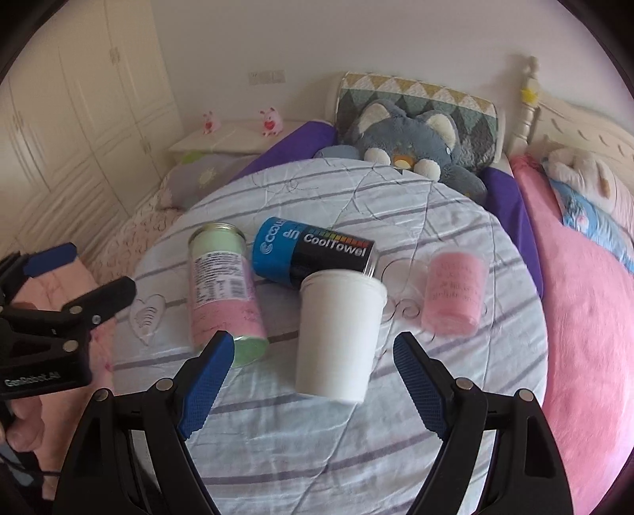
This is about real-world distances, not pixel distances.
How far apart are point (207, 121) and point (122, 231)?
0.866 m

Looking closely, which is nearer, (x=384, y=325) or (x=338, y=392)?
(x=338, y=392)

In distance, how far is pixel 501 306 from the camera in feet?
0.704

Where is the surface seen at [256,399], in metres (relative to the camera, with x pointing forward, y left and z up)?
(0.190, 0.049, -0.113)

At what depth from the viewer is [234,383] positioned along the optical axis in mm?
200

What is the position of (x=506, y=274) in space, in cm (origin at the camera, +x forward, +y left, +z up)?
(23.8, -24.6, -0.4)

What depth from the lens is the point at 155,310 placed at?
9.83 inches

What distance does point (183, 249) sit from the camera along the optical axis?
307 millimetres

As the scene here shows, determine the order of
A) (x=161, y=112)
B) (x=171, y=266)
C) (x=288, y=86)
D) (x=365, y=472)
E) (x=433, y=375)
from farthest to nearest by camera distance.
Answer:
(x=161, y=112), (x=288, y=86), (x=171, y=266), (x=365, y=472), (x=433, y=375)

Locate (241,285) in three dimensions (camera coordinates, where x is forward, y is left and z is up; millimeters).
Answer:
(200, 60, -11)

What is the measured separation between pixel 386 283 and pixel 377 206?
13.0 cm

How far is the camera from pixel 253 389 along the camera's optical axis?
0.644ft

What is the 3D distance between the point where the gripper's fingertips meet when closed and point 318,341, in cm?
4.2

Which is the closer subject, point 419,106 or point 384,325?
point 384,325

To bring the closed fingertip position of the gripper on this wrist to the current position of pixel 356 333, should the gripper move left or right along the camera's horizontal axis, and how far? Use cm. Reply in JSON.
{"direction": "right", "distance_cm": 3.0}

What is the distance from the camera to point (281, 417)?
179 millimetres

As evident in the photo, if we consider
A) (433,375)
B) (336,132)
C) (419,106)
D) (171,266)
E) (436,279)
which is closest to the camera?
(433,375)

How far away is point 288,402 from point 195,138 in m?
1.676

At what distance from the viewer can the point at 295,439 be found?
166 millimetres

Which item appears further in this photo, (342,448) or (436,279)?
(436,279)

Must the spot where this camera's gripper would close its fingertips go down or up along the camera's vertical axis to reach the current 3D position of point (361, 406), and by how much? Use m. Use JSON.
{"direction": "down", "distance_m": 0.076}

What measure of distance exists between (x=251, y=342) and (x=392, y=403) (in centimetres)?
12.8

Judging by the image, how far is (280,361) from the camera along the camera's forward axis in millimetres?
212

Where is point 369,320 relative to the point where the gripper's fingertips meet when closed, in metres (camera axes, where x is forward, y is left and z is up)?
(0.044, -0.040, 0.001)

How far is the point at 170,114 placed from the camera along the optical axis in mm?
1416

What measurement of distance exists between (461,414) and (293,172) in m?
0.411

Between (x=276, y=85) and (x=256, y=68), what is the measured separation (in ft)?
0.588
